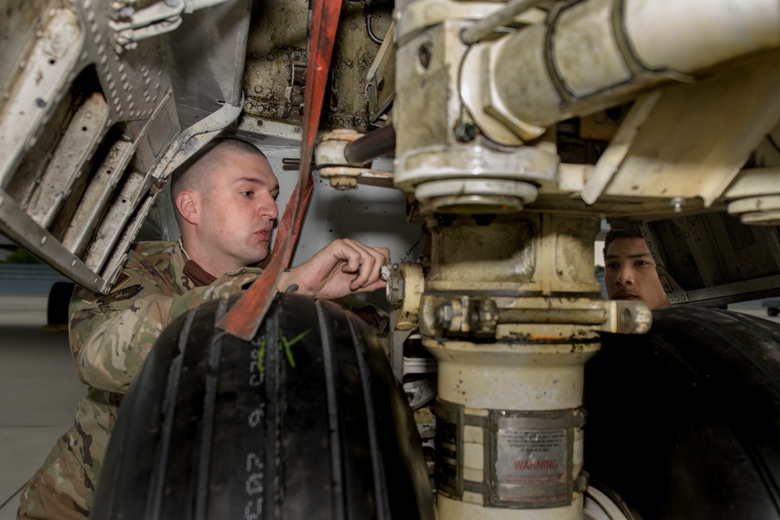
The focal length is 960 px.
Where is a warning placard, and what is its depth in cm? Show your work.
Pixel: (531, 462)
Edges: (512, 418), (548, 501)
Apparent size = √((548 - 512)² + (501 - 418)²) = 90 px
Actual size ≈ 13.4 cm
Depth = focal length × actual size / apparent size = 960 × 13.4 / 90 = 142.9 cm
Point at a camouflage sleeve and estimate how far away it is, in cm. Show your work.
Pixel: (133, 327)
Edges: (76, 358), (255, 269)
Apparent size = √((255 - 76)² + (358 - 269)²) = 200 px
Actual size ≈ 34.7 cm
Depth = focal length × actual size / apparent size = 960 × 34.7 / 200 = 166.6 cm
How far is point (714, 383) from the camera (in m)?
1.52
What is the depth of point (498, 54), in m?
1.18
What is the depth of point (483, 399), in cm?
142.5
